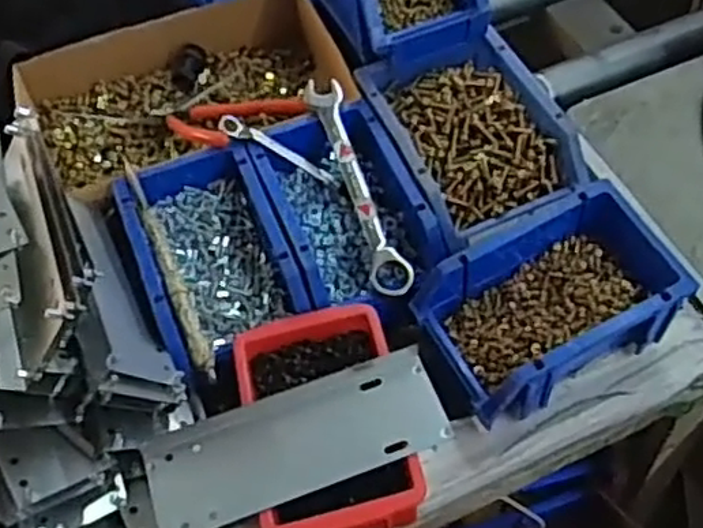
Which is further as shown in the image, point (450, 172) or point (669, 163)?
point (669, 163)

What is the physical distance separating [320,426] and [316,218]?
0.606 ft

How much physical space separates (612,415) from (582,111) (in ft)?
1.086

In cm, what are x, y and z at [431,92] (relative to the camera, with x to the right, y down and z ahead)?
(6.3, -13.4, 65.1)

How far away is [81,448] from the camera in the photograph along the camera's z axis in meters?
0.517

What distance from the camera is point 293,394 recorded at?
518mm

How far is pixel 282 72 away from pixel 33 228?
13.22 inches

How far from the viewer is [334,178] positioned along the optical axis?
640 millimetres

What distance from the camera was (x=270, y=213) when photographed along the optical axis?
0.593 m

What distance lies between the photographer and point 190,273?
24.08 inches

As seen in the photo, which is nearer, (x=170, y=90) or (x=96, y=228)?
(x=96, y=228)

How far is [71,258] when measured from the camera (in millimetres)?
482

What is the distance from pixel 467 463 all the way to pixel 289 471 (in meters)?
0.126

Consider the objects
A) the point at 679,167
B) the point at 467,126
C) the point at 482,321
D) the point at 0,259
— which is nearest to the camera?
the point at 0,259

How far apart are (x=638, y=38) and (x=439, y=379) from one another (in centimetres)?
48.8

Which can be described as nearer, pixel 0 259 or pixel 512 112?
pixel 0 259

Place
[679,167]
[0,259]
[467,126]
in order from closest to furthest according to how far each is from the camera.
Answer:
[0,259], [467,126], [679,167]

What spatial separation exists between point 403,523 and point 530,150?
0.291 meters

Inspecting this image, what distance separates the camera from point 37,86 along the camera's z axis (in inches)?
29.39

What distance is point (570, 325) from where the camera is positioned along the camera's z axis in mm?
550

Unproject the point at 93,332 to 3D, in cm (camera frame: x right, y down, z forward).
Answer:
(-15.5, 4.1, 50.2)

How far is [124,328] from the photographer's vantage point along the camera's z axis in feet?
1.794

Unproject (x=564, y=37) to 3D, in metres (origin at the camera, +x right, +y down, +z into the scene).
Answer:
(0.308, -0.325, 1.194)
